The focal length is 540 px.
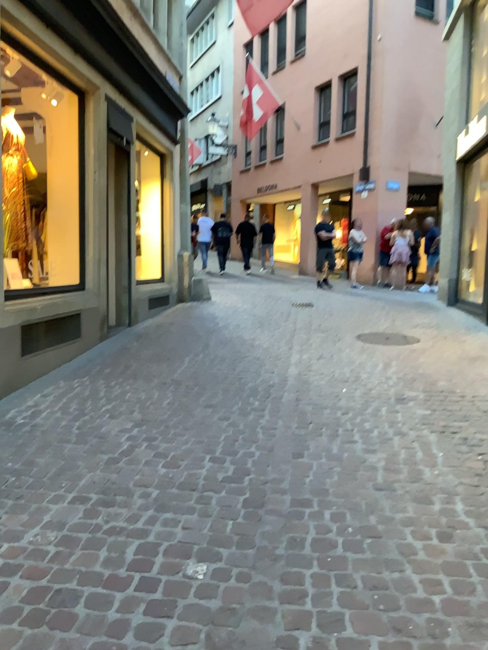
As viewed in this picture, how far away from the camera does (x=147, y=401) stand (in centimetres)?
381

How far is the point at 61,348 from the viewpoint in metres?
4.75

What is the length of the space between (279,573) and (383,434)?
1.49 m

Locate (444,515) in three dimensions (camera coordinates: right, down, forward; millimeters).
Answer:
(863, 846, 2316)

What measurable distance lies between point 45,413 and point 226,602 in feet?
6.90

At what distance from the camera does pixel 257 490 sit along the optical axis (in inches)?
101

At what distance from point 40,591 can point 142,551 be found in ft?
1.25

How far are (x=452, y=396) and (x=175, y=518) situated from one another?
2441 mm

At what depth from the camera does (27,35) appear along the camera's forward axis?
398 cm

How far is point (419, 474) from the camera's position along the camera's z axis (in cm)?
270

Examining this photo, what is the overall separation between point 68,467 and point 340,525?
54.6 inches

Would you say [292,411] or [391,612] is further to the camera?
[292,411]

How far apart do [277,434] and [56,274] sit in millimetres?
2707

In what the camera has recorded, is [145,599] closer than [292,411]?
Yes

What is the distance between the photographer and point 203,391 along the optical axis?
4.08 meters

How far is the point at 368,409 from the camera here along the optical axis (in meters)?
3.68

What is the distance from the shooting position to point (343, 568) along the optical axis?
1.97 meters

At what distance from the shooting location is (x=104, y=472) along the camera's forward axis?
2705 mm

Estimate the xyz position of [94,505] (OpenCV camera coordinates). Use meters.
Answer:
(-0.66, 0.83, 2.38)

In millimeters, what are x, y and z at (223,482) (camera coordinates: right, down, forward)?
(-94, 803, 2639)
